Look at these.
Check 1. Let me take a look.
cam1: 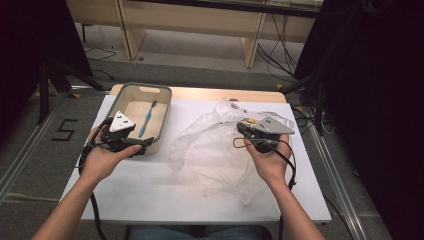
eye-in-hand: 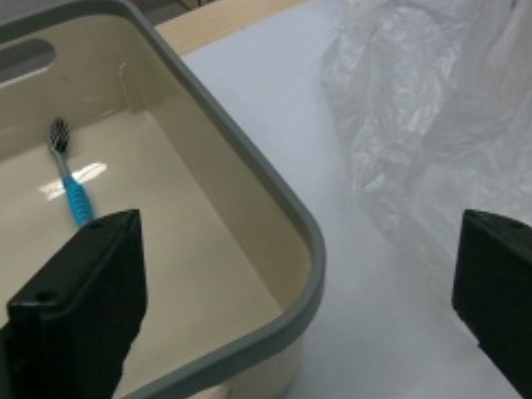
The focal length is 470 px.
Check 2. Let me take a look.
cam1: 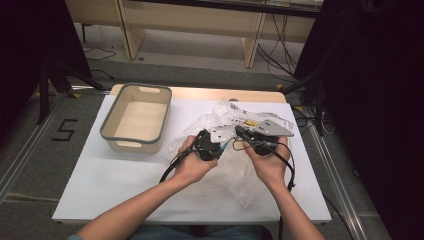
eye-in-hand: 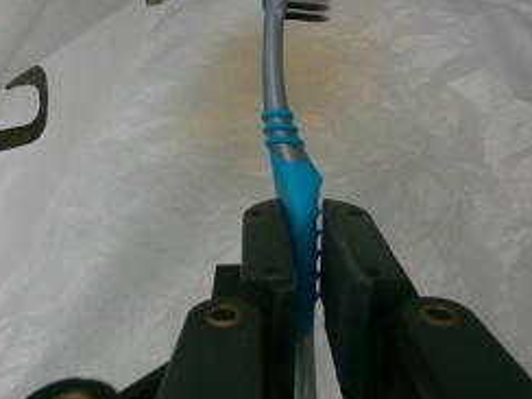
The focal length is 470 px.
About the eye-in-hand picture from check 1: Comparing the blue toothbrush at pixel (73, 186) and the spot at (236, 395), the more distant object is the blue toothbrush at pixel (73, 186).
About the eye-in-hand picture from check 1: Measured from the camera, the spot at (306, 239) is 179 millimeters away.
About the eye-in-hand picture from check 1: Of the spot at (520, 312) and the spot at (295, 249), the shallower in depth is the spot at (520, 312).
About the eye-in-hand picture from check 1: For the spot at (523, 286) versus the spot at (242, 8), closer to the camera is the spot at (523, 286).
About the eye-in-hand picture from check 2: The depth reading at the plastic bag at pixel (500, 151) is 210 millimeters.
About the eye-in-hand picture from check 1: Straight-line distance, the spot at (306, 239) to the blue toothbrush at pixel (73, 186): 183 millimeters.
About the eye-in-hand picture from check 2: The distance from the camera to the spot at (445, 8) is 251 millimeters.
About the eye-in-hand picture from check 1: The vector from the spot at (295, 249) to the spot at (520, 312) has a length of 119 millimeters.
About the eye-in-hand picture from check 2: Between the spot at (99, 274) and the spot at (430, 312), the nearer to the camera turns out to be the spot at (430, 312).
